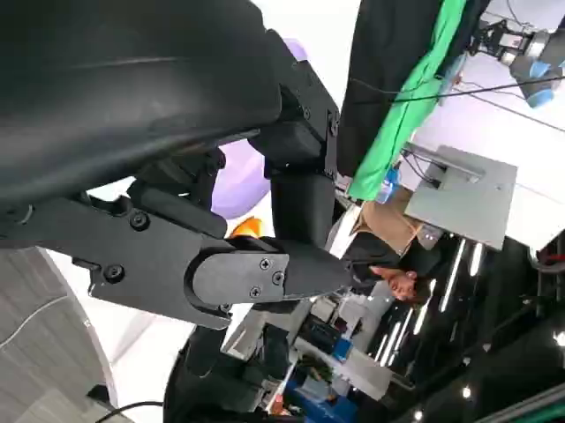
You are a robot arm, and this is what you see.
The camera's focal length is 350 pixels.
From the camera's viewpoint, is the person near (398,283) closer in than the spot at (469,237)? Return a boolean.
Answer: False
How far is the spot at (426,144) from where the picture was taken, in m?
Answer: The camera is 2.209 m from the spot at (426,144).
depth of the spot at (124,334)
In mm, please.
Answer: Looks like 350 mm.
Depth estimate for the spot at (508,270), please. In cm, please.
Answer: The depth is 407.7 cm.
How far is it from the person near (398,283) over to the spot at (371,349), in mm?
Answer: Roughly 4331 mm in a straight line.
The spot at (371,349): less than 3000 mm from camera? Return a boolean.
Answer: False
